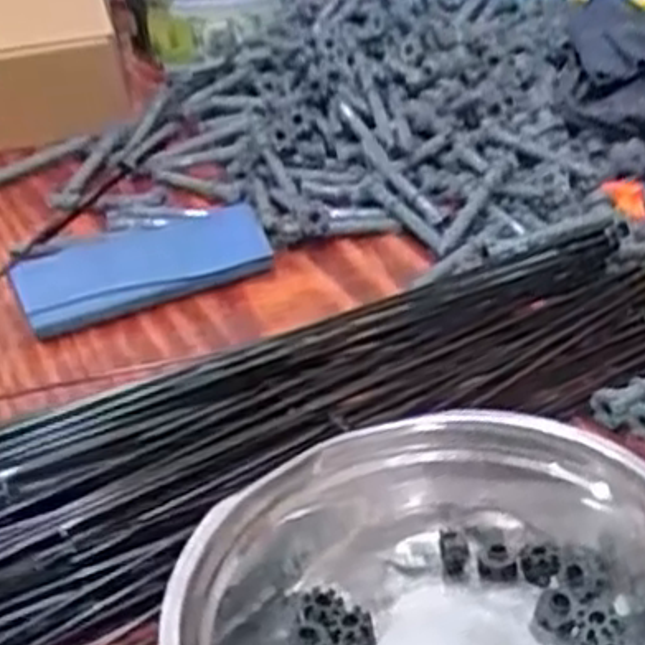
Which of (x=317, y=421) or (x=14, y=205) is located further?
(x=14, y=205)

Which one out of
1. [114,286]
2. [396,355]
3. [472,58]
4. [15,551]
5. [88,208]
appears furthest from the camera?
[472,58]

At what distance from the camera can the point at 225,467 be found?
548 millimetres

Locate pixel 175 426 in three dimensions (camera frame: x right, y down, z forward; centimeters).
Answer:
(-7.6, 5.5, 57.6)

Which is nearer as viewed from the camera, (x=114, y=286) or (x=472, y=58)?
(x=114, y=286)

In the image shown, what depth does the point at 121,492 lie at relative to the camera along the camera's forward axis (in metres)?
0.54

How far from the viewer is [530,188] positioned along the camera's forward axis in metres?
0.77

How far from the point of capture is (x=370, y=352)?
60.4 cm

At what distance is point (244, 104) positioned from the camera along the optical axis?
92.3 centimetres

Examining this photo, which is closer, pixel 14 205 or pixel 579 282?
pixel 579 282

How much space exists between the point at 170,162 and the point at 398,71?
0.20 metres

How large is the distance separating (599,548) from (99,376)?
31.4 cm

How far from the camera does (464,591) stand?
1.626 ft

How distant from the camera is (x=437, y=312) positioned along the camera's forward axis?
2.056 feet

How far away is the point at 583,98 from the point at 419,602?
50.2cm

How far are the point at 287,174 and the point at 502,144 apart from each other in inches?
6.63

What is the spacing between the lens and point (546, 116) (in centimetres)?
83.1

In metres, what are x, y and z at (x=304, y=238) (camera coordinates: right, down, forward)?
(-0.012, -0.059, 0.777)

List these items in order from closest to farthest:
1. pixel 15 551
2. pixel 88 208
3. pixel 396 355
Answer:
pixel 15 551
pixel 396 355
pixel 88 208

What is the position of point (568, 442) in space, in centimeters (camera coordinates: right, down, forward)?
(11.4, 5.6, 48.9)

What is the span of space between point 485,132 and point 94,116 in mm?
366

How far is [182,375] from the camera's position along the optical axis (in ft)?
1.94

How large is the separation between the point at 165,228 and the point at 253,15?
0.35 metres
